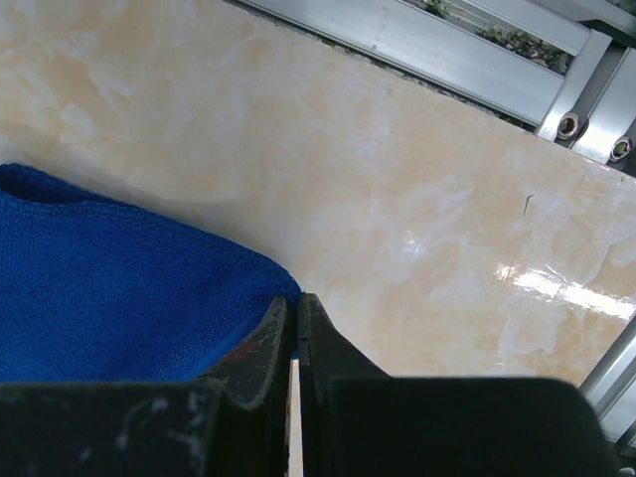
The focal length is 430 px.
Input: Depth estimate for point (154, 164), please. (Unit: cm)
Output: Its depth is about 15.4 centimeters.
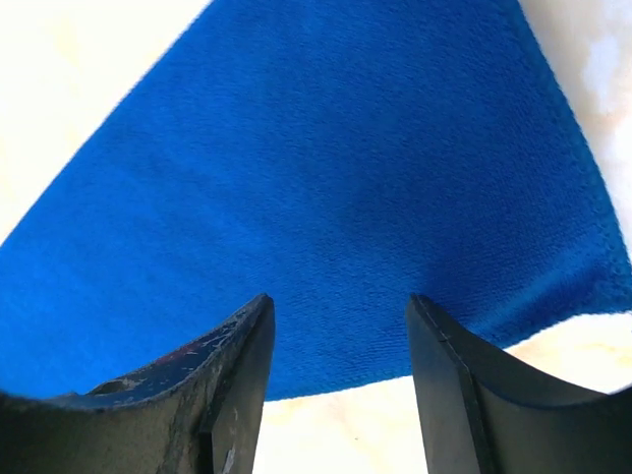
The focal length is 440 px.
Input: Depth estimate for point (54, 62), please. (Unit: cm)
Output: Its depth is about 21.2 centimeters.
